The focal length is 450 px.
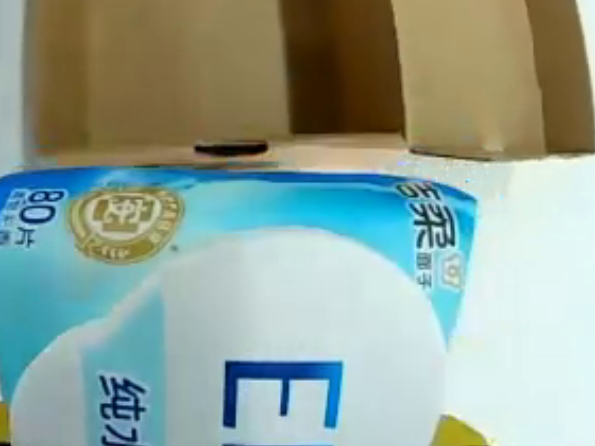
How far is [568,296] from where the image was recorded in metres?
0.348

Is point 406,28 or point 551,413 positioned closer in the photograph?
point 406,28

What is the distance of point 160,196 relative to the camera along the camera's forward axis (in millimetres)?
73

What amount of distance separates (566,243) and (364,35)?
261 millimetres

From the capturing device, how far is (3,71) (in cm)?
22.1

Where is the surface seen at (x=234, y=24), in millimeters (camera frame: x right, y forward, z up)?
(-34, 252, 120)

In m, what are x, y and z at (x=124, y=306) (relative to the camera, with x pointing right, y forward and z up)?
(-0.025, 0.062, -0.013)

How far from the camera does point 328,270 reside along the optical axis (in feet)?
0.211

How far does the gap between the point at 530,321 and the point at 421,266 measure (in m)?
0.326

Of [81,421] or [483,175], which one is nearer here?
[81,421]

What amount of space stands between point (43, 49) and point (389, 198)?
0.495 ft

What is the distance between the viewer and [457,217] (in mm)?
78

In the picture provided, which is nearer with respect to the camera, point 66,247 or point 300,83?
point 66,247

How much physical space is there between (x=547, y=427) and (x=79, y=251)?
459 mm

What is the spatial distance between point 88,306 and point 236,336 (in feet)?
0.077

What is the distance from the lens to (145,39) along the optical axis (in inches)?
9.37

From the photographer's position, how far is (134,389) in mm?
60

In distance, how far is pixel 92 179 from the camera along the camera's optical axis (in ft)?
0.243

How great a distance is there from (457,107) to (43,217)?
0.657 feet

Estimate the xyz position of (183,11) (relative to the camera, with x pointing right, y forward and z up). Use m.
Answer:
(-0.064, 0.243, 0.128)

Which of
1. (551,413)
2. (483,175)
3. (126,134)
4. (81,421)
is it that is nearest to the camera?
(81,421)

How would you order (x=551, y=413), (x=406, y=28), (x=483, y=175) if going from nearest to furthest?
1. (x=406, y=28)
2. (x=483, y=175)
3. (x=551, y=413)

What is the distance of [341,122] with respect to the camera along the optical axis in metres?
0.263
